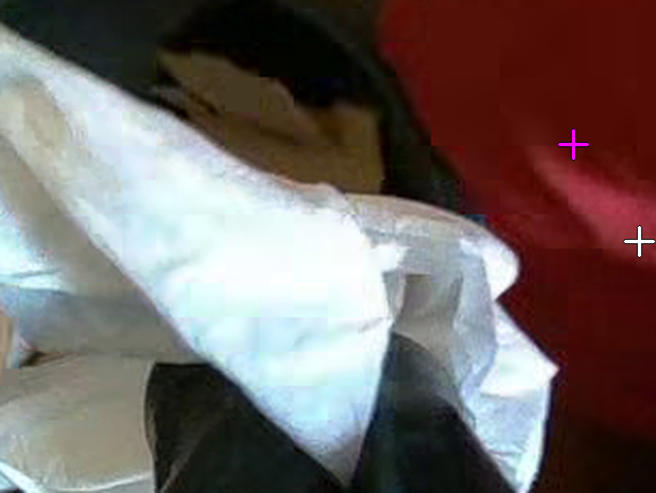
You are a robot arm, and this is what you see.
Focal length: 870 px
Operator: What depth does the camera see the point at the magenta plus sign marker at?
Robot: About 0.257 m.
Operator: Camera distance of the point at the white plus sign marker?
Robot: About 0.299 m.
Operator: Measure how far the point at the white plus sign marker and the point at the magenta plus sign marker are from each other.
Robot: About 0.062 m.
